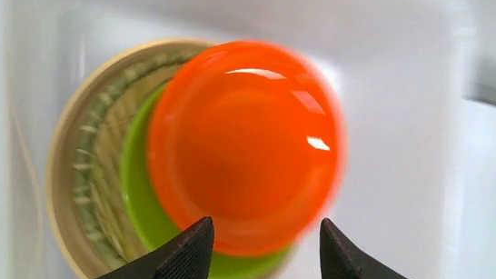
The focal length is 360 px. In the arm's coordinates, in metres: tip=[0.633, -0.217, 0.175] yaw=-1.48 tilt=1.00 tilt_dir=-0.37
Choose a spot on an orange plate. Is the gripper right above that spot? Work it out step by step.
Orange plate: at (245, 135)
Where the gripper would land: (183, 203)
Offset right in the picture: about 0.042 m
Offset up in the picture: about 0.045 m
Picture right, in the arm's axes = (cos(yaw), sin(yaw)) = (cos(-1.48), sin(-1.48)) = (0.091, -0.996)
Picture up, in the arm's axes = (-sin(yaw), cos(yaw)) = (0.996, 0.091)
Move = offset right * picture right + offset up * picture up = 0.042 * (0.091, -0.996) + 0.045 * (0.996, 0.091) = (0.049, -0.038) m
New position = tip + move = (0.633, -0.217) + (0.049, -0.038) = (0.682, -0.255) m
Distance to move = sqrt(0.049^2 + (-0.038)^2) = 0.062 m
Lined up (within 0.02 m)? 0.062 >= 0.02, so no
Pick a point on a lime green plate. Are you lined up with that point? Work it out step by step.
Lime green plate: at (154, 228)
Where the gripper would land: (183, 203)
Offset right in the picture: about -0.018 m
Offset up in the picture: about -0.014 m
Picture right, in the arm's axes = (cos(yaw), sin(yaw)) = (cos(-1.48), sin(-1.48)) = (0.091, -0.996)
Picture up, in the arm's axes = (-sin(yaw), cos(yaw)) = (0.996, 0.091)
Move = offset right * picture right + offset up * picture up = -0.018 * (0.091, -0.996) + (-0.014) * (0.996, 0.091) = (-0.016, 0.017) m
New position = tip + move = (0.633, -0.217) + (-0.016, 0.017) = (0.617, -0.200) m
Distance to move = sqrt((-0.016)^2 + 0.017^2) = 0.023 m
Lined up (within 0.02 m)? 0.023 >= 0.02, so no
